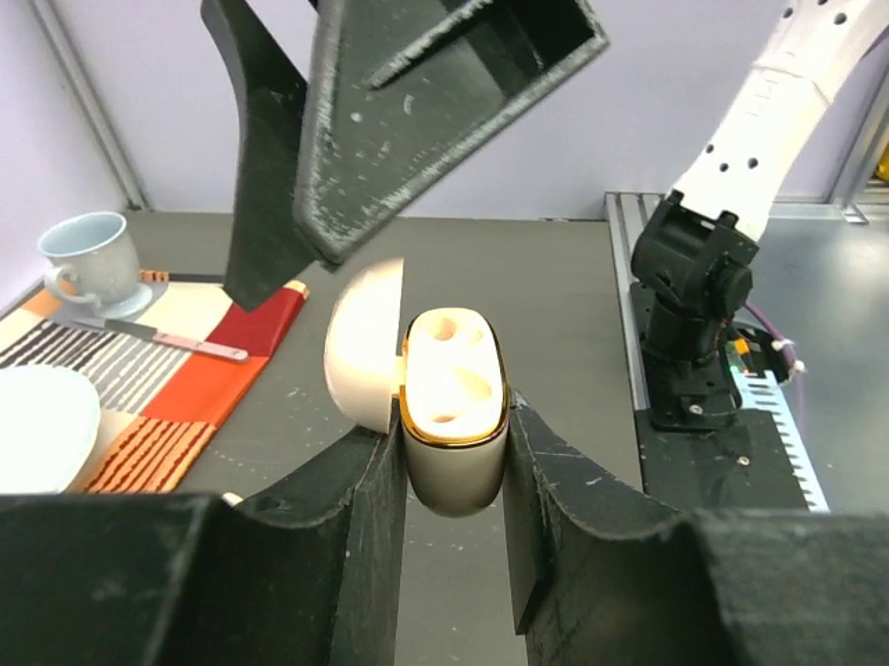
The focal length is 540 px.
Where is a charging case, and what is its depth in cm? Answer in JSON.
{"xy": [446, 380], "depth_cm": 11.7}
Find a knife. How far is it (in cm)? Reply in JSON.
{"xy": [149, 333], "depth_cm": 57.9}
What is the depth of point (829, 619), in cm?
3.0
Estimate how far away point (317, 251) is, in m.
0.11
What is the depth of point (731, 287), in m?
0.41
